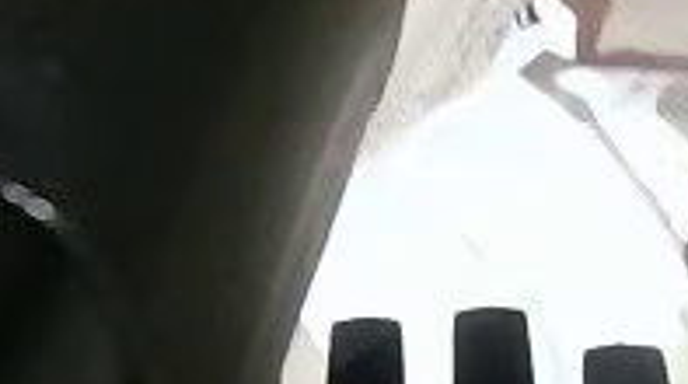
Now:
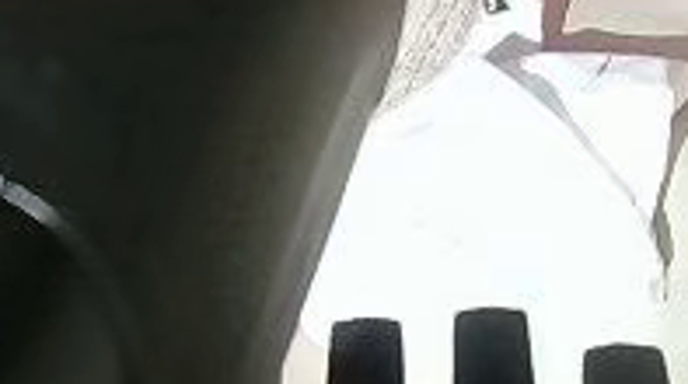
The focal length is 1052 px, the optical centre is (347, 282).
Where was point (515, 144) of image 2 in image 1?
[546, 159]
